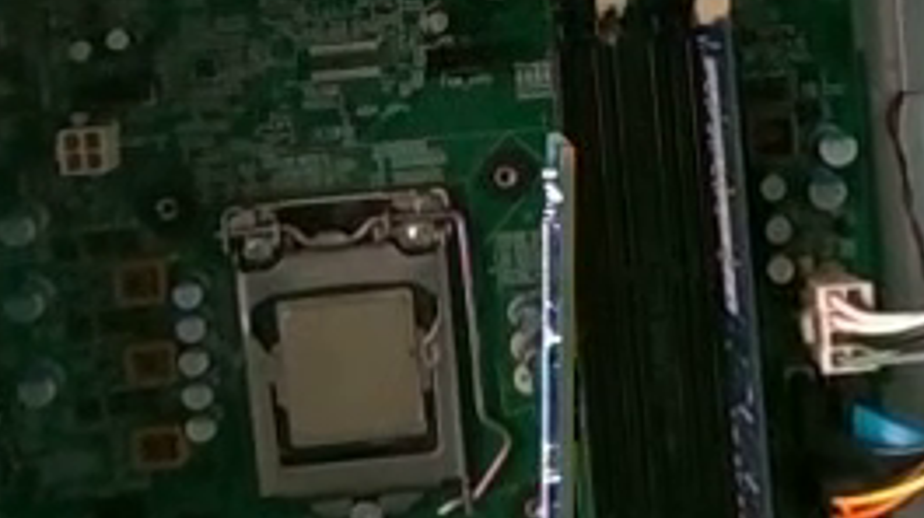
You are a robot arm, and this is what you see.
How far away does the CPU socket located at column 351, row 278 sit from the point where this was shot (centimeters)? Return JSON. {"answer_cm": 30.4}
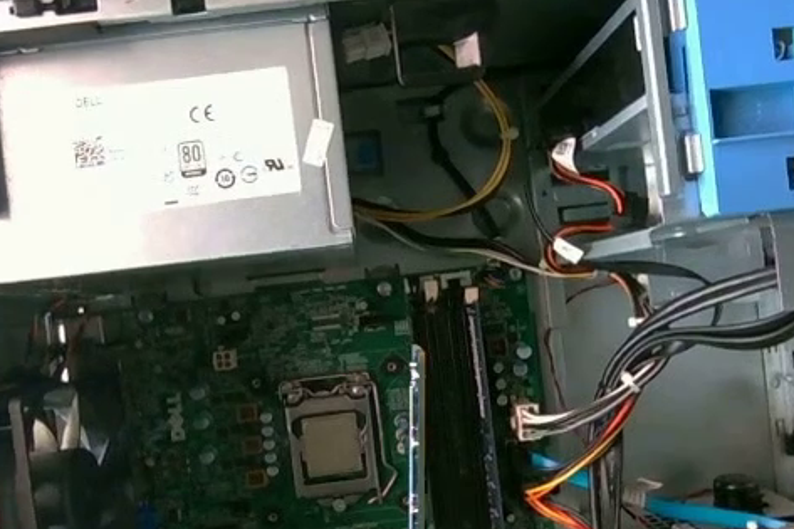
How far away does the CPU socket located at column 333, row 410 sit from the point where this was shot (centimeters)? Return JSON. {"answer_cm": 36.3}
